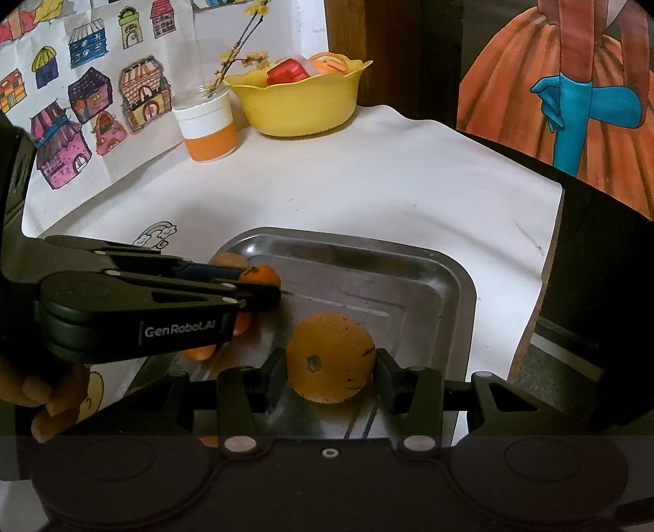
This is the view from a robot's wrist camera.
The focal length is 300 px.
Prompt: distance camera point (486,296)
Measure in cm. Answer in a sentence.
Response: The distance from the camera to point (486,296) is 20.3 centimeters.

Prompt: How much is the distance from point (233,199) to point (486,296), in cm? Answer in a sentence.
Response: The straight-line distance between point (233,199) and point (486,296) is 26.9 centimeters.

Prompt: Guess how far point (253,73) is from the lens. Measure in cm. Answer in a sentence.
Response: The range from the camera to point (253,73) is 41.4 centimeters.

Prompt: Between point (253,73) and point (225,238), how far is it, in cm? Answer in a sentence.
Response: Between point (225,238) and point (253,73), the distance is 34.0 centimeters.

